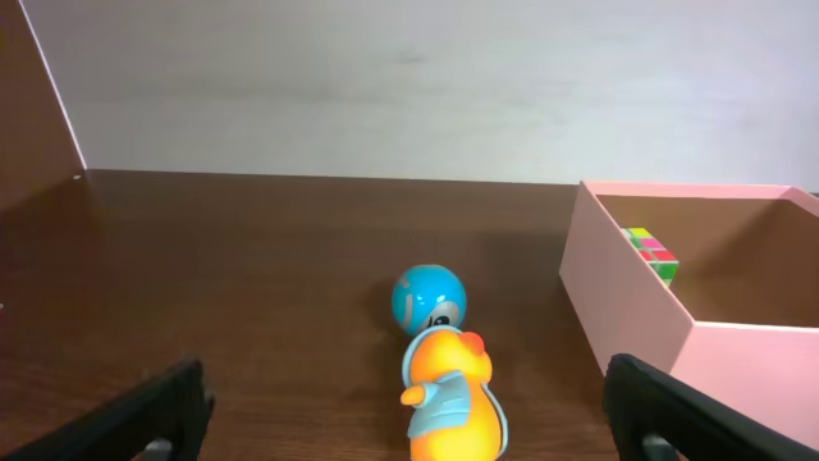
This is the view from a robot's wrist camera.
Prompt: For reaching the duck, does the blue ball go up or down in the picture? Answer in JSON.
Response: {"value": "down"}

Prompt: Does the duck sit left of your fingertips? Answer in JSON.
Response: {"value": false}

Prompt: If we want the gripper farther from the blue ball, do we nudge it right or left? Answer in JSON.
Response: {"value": "left"}

